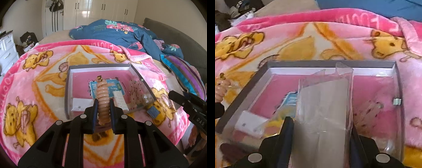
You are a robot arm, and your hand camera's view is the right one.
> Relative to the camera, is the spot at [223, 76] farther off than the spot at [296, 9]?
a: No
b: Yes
a
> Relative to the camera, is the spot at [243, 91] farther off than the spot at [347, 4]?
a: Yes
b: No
b
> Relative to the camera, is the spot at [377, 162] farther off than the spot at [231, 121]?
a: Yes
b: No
b
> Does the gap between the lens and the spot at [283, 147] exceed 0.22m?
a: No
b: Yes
a
